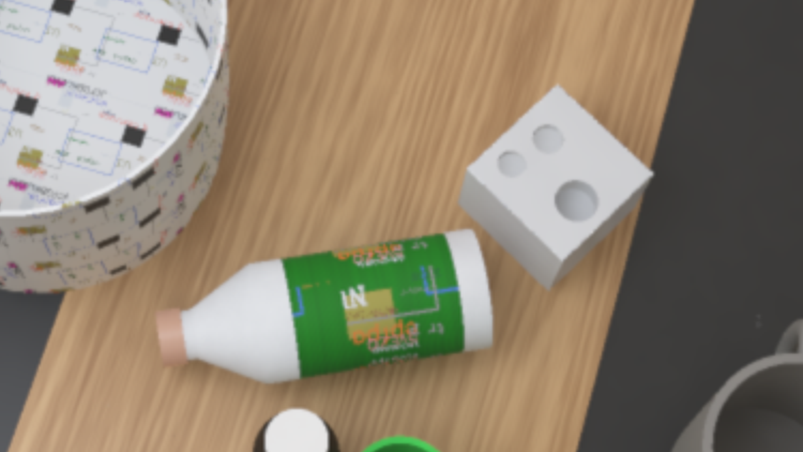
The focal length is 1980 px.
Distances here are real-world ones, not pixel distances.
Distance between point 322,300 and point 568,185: 15 cm
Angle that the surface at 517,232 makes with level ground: 89°
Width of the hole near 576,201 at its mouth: 2 cm
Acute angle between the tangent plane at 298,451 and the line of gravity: 90°
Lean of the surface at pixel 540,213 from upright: 90°
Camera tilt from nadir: 17°
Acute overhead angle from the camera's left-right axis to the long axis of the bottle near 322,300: 10°
